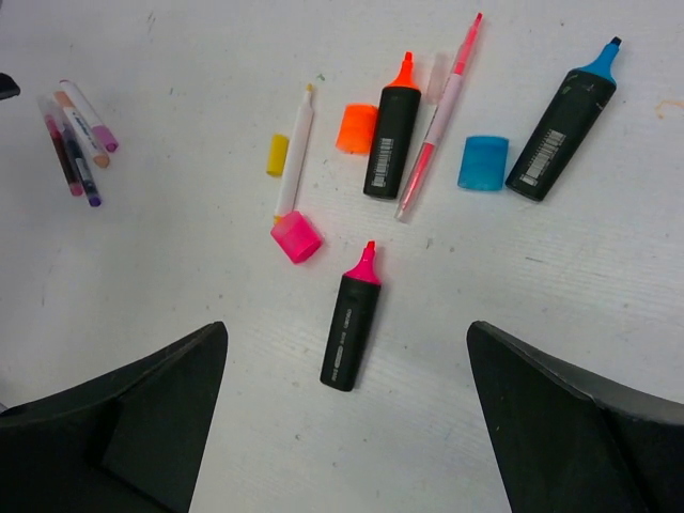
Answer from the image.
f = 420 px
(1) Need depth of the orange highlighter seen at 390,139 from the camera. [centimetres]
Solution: 27.6 centimetres
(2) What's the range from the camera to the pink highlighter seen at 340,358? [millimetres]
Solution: 272 millimetres
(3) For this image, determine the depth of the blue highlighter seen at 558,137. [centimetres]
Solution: 23.4 centimetres
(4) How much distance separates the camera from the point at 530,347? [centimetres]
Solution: 11.6 centimetres
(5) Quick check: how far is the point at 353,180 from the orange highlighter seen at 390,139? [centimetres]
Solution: 4.0 centimetres
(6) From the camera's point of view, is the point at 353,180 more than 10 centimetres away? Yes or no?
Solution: yes
